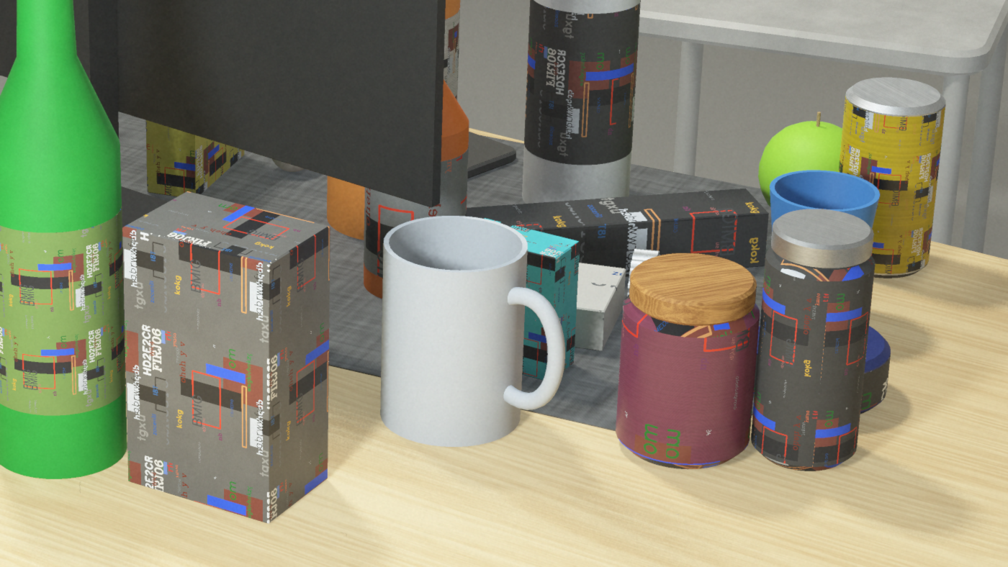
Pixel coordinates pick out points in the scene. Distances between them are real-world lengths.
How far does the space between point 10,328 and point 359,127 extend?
0.853 ft

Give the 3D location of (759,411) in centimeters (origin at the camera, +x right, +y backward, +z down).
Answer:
(14.7, -156.1, 7.4)

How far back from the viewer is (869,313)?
1.536 meters

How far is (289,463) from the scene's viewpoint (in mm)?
1485

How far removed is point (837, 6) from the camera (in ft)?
10.078

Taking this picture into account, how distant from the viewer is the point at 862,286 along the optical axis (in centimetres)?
151.7

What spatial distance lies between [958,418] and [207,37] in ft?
1.690

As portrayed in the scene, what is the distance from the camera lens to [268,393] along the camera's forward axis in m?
1.448

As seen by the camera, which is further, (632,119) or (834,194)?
(632,119)

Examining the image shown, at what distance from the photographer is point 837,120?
13.315 feet

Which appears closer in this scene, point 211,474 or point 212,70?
point 211,474

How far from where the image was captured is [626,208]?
1.809 metres

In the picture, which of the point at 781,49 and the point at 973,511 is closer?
the point at 973,511

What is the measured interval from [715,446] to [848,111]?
33.6 centimetres

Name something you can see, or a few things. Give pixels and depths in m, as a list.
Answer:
- jar [813,339]: 1.520 m

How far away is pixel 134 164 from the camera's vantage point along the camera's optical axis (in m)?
1.957

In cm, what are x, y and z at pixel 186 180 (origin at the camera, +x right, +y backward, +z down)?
(-22.2, -189.6, -7.2)

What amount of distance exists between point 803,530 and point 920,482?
0.096 metres
